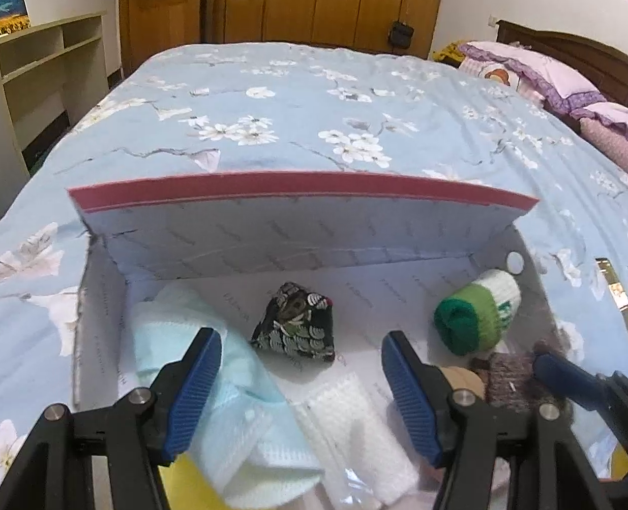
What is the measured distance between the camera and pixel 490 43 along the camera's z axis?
1138mm

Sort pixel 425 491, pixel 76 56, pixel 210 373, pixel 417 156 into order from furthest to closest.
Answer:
pixel 76 56 → pixel 417 156 → pixel 425 491 → pixel 210 373

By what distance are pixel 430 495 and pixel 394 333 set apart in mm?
114

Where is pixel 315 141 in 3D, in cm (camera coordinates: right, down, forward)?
(0.3, -14.3, 37.5)

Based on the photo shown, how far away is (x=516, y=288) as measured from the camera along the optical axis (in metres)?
0.179

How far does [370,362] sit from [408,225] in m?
0.089

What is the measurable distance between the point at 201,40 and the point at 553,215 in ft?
10.456

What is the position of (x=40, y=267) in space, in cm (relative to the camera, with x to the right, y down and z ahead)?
(-21.6, 1.1, 17.6)

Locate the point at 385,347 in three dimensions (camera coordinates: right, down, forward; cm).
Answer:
(2.8, 3.7, 11.8)

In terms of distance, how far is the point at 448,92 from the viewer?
831 mm

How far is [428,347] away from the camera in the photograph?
0.196 meters

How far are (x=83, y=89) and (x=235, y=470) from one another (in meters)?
2.264

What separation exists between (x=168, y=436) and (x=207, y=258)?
0.128 meters

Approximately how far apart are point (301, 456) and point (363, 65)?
108.0 cm

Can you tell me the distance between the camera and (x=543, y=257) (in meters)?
0.272

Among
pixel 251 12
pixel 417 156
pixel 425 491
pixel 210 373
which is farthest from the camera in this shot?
pixel 251 12

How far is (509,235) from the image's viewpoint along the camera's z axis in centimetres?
20.5

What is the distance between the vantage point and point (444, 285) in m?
0.228

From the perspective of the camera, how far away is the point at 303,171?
0.136 m

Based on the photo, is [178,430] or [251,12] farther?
[251,12]

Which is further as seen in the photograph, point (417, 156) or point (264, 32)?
point (264, 32)

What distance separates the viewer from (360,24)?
2.209 meters

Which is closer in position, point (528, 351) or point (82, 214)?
point (82, 214)
